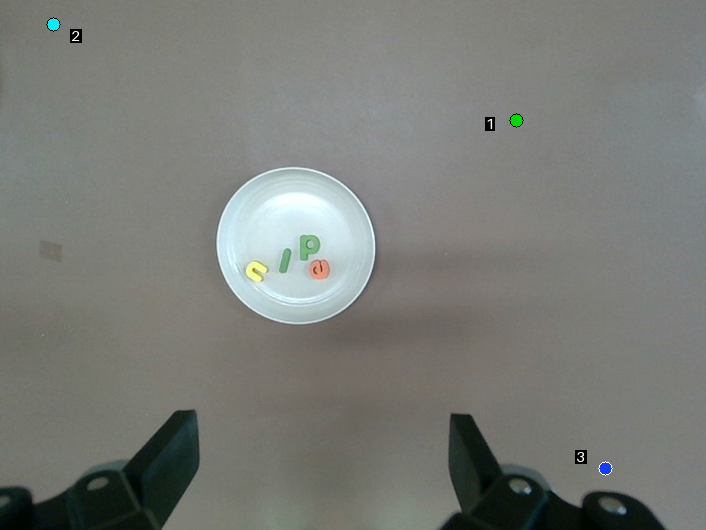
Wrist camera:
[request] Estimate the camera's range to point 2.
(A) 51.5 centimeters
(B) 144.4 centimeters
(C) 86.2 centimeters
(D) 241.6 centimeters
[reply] A
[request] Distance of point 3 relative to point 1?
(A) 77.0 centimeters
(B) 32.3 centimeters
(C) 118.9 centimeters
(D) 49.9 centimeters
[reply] D
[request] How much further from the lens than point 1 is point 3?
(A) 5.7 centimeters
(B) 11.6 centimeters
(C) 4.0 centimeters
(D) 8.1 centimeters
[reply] D
